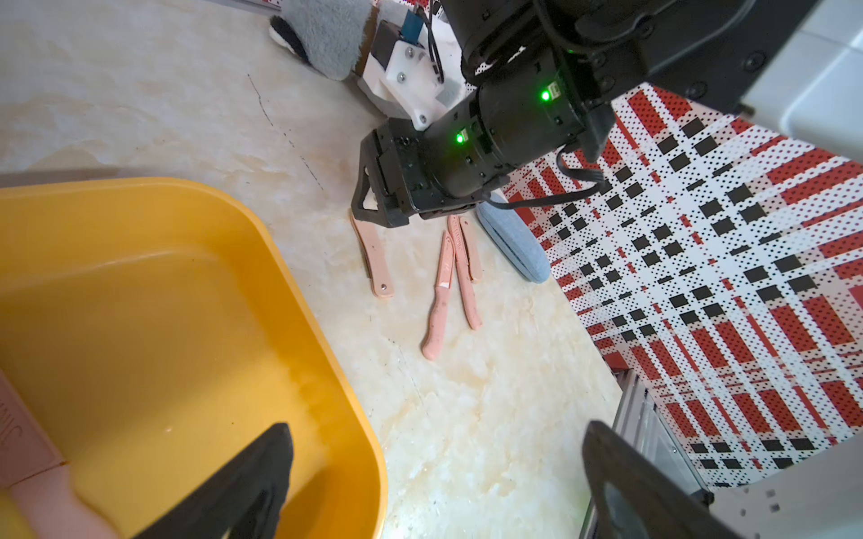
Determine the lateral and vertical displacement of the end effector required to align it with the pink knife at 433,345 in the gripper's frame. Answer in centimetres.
Move the gripper 0.1 cm to the left and 12.5 cm down.
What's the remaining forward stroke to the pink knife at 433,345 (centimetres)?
18.7 cm more.
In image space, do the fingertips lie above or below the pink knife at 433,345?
The fingertips appear below the pink knife at 433,345 in the image.
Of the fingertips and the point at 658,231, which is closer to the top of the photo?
The point at 658,231 is nearer the top of the photo than the fingertips.
